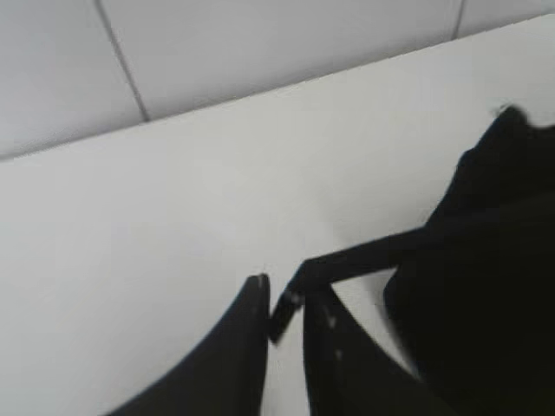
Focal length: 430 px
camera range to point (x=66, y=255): 31.9 centimetres.
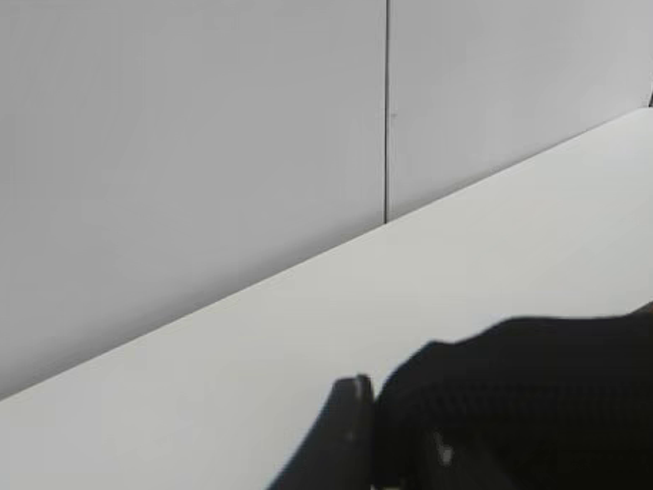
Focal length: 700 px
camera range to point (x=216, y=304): 48.5 centimetres.
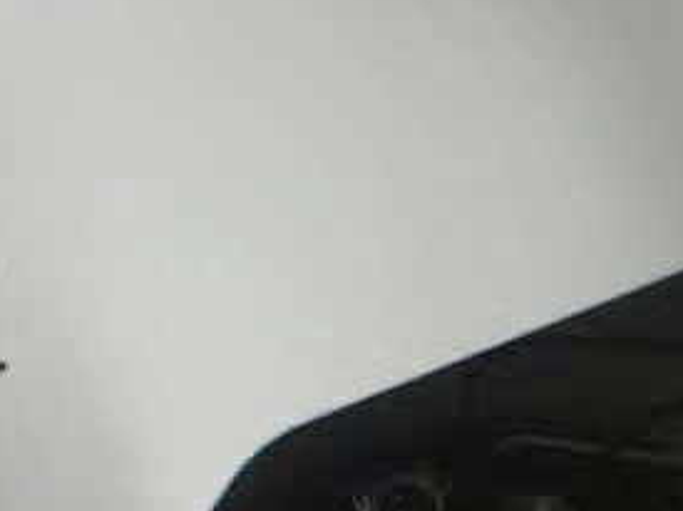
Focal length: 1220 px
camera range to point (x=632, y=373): 114.2 centimetres.
